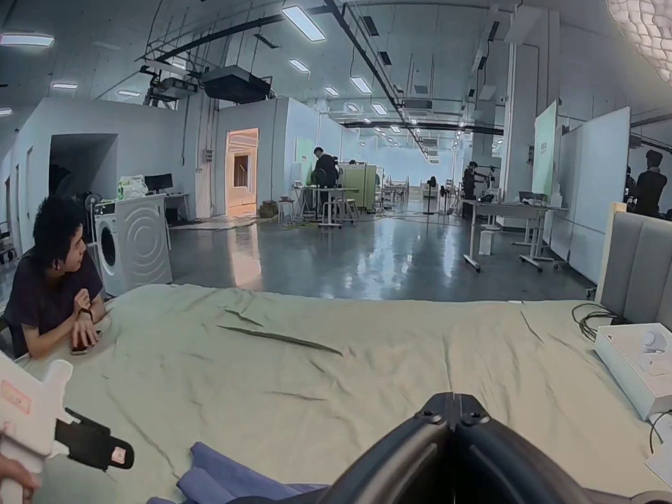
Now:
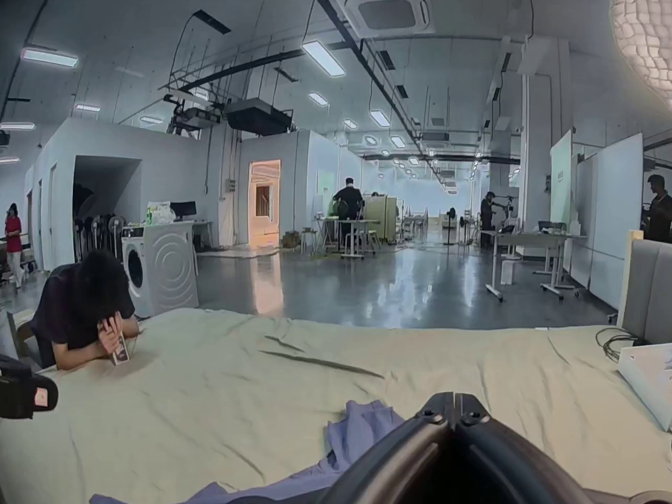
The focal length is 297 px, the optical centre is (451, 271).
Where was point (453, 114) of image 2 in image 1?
[437, 82]
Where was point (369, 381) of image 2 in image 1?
[326, 358]
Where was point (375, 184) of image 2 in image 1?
[356, 152]
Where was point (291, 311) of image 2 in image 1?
[269, 282]
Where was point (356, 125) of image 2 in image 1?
[337, 92]
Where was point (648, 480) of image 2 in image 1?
[630, 478]
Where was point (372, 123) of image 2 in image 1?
[353, 90]
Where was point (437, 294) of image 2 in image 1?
[417, 264]
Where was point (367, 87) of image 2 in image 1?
[349, 53]
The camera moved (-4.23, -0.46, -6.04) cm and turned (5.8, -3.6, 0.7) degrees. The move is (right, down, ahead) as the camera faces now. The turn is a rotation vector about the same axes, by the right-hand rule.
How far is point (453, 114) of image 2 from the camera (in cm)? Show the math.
In image 1: (437, 82)
Lens distortion: too large to triangulate
Depth by eye ≈ 730.1 cm
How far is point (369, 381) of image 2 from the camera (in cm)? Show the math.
In image 1: (326, 358)
Lens distortion: too large to triangulate
Depth by eye ≈ 66.2 cm
